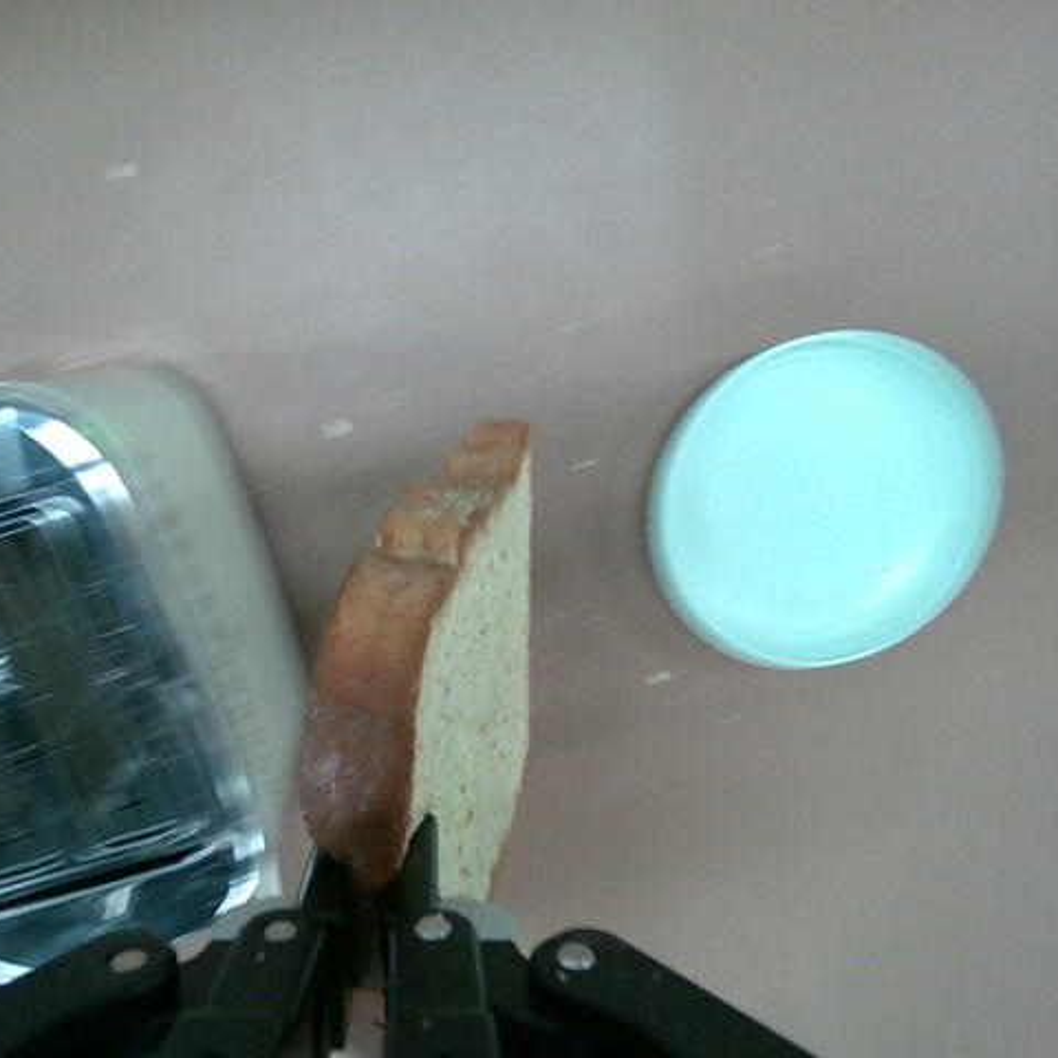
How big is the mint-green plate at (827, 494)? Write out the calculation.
Actual size ≈ 21.2 cm
Edges: (659, 582), (991, 416)
Size in pixels = √((991 − 659)² + (582 − 416)²) = 371 px
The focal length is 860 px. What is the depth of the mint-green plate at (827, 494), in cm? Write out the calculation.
Distance = focal length × actual size ÷ size in pixels = 860 × 21.2 ÷ 371 = 49.1 cm
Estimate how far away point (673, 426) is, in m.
0.50
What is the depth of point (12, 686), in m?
0.34
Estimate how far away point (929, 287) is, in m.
0.48
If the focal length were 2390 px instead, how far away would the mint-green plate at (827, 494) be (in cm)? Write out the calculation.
Distance = focal length × actual size ÷ size in pixels = 2390 × 21.2 ÷ 371 = 136.6 cm
